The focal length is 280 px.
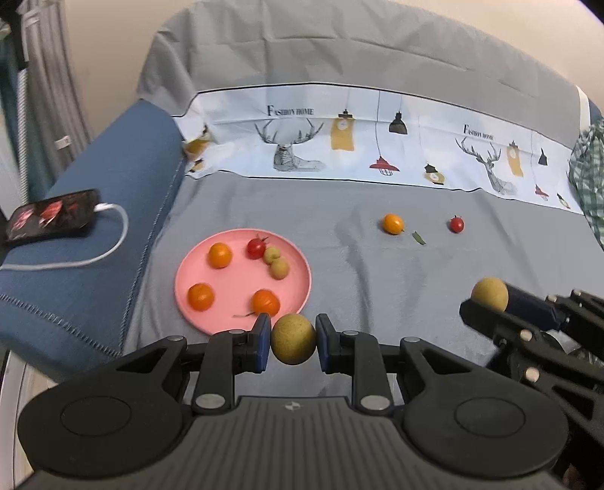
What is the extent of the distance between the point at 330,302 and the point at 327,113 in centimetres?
50.1

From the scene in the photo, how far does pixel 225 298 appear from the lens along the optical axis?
400 millimetres

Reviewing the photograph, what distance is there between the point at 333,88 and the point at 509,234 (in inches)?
22.12

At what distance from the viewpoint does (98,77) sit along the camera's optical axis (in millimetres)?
663

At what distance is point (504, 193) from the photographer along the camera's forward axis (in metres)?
0.645

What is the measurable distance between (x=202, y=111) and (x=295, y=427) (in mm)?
706

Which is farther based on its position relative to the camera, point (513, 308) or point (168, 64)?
point (168, 64)

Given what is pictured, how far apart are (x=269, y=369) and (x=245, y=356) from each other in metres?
0.267

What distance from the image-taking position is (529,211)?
59.6cm

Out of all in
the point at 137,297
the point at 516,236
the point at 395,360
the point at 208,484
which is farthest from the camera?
the point at 516,236

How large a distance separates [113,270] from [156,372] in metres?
0.309

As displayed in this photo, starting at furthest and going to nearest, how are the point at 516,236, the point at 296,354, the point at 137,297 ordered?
1. the point at 516,236
2. the point at 137,297
3. the point at 296,354

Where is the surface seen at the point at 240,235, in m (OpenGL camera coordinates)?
(-0.092, 0.027, -0.470)

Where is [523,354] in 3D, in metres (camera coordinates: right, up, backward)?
(0.111, -0.050, -0.095)

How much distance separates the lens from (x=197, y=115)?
0.589 meters

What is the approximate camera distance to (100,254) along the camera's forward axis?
0.267 metres

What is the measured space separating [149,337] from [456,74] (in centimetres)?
98.0

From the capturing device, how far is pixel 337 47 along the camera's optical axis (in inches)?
22.07

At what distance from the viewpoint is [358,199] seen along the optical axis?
0.584m

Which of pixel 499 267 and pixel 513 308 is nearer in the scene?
pixel 513 308

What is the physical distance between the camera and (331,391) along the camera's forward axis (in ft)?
1.041

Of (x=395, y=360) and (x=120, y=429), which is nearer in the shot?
(x=120, y=429)

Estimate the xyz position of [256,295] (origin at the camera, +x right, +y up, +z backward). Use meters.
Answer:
(-0.052, -0.059, -0.374)
